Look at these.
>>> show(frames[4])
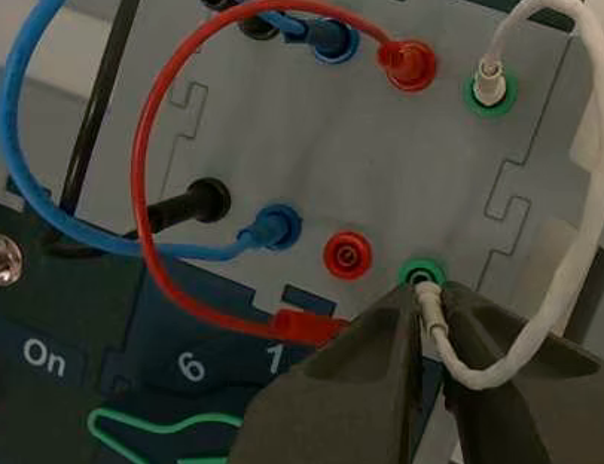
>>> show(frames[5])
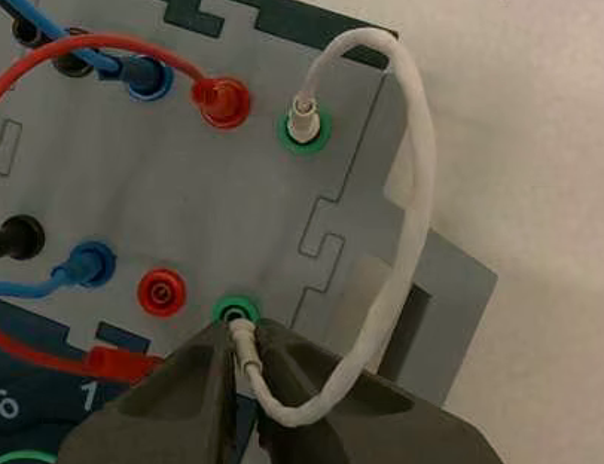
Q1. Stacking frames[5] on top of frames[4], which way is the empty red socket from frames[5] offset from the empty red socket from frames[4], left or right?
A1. Left.

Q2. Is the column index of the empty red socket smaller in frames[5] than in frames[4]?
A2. Yes.

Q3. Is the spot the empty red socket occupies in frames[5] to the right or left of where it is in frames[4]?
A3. Left.

